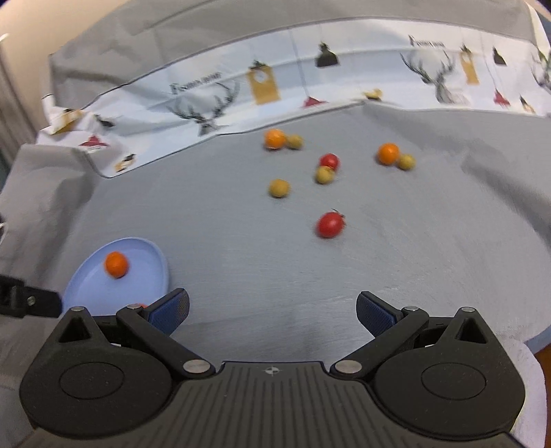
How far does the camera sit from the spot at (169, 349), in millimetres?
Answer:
The depth is 63 mm.
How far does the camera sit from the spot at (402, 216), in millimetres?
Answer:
The depth is 307 mm.
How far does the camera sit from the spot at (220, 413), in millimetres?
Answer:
The depth is 41 mm.
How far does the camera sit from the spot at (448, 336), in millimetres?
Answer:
The depth is 62 mm.
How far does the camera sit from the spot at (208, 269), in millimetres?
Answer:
The depth is 314 mm.
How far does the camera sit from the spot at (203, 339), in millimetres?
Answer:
The depth is 253 mm.
